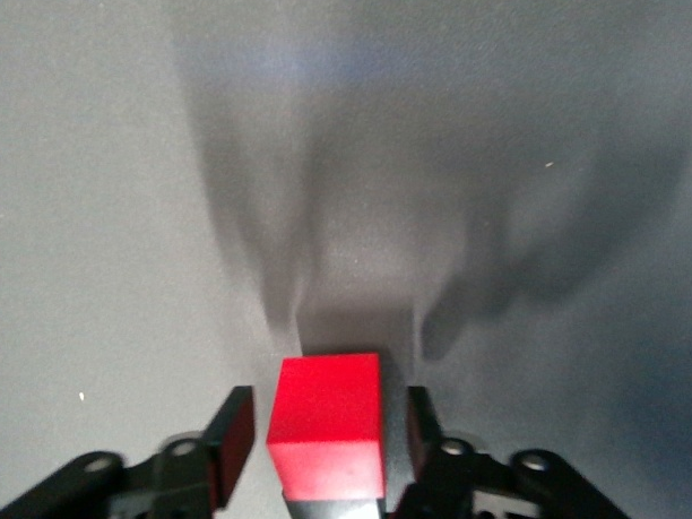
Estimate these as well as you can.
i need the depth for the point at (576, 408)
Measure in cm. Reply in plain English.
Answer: The distance between the lens and the point at (576, 408) is 17.2 cm.
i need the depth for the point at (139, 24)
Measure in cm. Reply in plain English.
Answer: The distance between the lens and the point at (139, 24) is 11.9 cm.
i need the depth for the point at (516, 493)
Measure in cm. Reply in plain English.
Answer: The distance between the lens and the point at (516, 493) is 10.1 cm.
